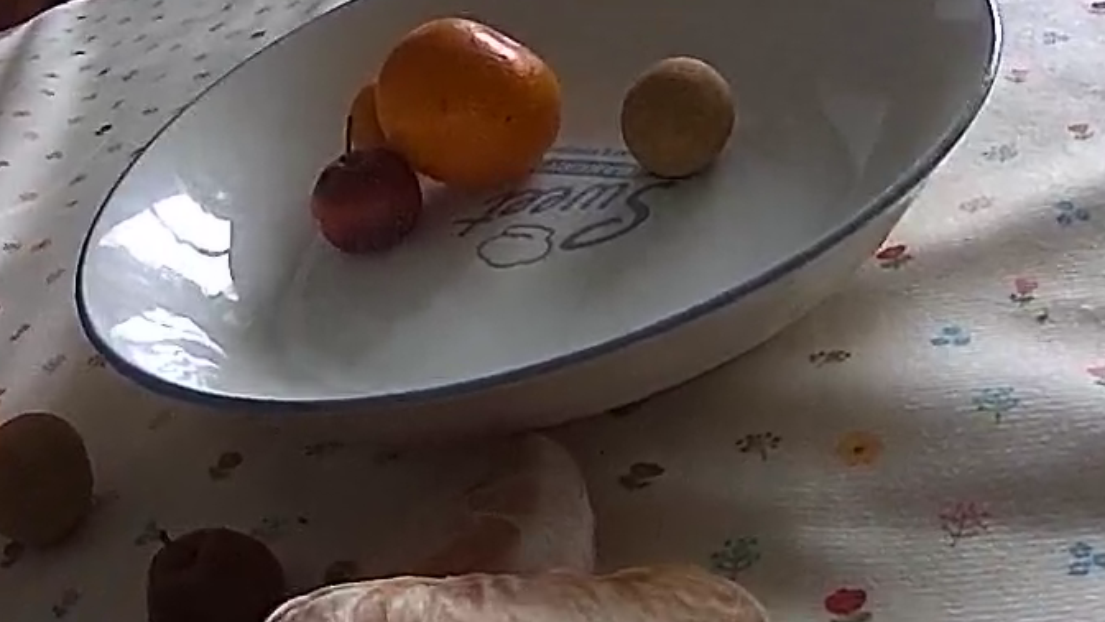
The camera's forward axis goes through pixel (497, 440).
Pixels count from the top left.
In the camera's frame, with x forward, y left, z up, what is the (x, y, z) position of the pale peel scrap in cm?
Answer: 18.7, -0.4, -1.9
